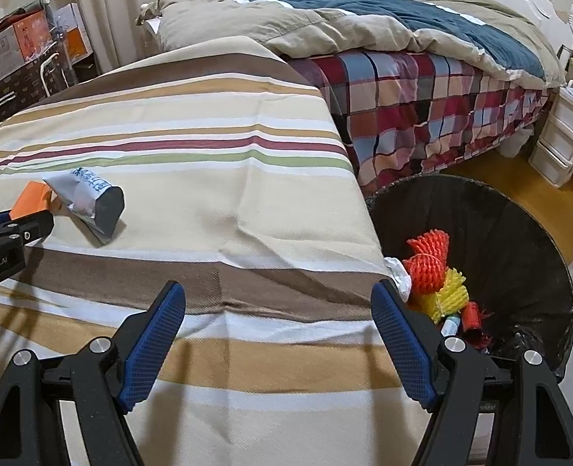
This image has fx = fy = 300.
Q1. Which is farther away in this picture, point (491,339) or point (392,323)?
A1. Point (491,339)

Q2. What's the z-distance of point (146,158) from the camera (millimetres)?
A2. 219 mm

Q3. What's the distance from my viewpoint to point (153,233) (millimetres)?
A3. 168 mm

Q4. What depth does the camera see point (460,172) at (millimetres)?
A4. 1202 mm

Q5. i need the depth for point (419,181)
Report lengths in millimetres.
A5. 316 mm

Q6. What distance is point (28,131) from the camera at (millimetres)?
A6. 272 mm

